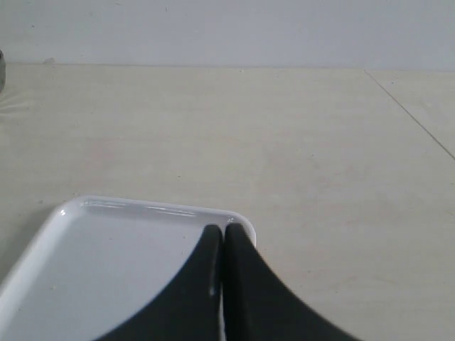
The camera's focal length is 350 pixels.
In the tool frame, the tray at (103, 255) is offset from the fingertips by 10.6 centimetres left, 12.1 centimetres down and 16.3 centimetres forward.
